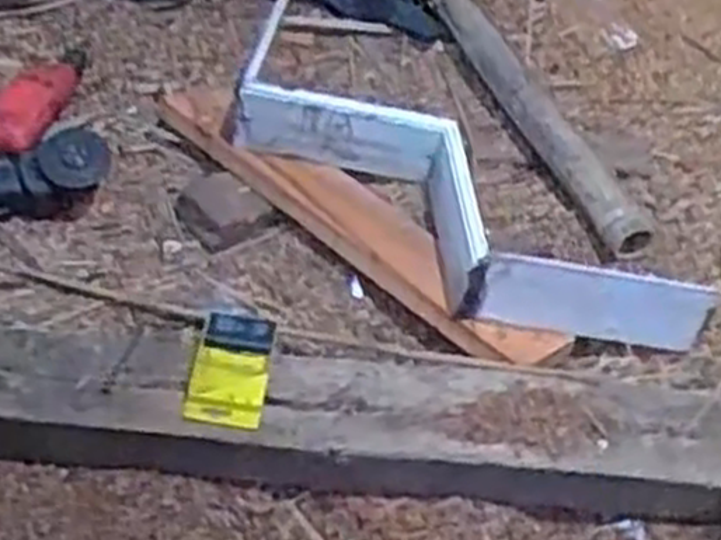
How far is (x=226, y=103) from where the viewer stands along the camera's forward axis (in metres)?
1.386

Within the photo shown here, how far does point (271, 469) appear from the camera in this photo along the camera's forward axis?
108.4 centimetres

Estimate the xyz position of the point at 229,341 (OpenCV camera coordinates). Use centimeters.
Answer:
(-13.0, 7.1, 111.8)

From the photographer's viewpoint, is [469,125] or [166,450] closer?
[166,450]

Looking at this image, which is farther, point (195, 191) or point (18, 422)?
point (195, 191)

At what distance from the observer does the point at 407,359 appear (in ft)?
3.828

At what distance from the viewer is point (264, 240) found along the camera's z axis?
132.1 cm

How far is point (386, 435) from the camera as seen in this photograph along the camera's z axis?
3.507 feet

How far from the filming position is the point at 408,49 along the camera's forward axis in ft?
5.181

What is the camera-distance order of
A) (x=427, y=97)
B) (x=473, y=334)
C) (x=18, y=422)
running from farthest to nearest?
(x=427, y=97) → (x=473, y=334) → (x=18, y=422)

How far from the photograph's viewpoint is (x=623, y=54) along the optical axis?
1591mm

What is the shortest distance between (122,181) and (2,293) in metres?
0.216

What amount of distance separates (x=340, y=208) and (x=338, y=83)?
37.0 centimetres

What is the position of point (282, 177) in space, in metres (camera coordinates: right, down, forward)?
(-0.092, -0.109, 1.326)

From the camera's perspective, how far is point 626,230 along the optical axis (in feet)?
4.232

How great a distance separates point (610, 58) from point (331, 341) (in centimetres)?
66.0

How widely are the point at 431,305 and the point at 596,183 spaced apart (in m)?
0.281

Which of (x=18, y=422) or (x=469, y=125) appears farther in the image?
(x=469, y=125)

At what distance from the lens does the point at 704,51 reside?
156.6 centimetres

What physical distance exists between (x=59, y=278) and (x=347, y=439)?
420mm

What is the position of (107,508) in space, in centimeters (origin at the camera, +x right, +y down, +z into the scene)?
(-24.2, 22.8, 107.9)

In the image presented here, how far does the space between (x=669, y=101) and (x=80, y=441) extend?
3.004 ft

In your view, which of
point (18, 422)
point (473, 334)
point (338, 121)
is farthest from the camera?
point (338, 121)
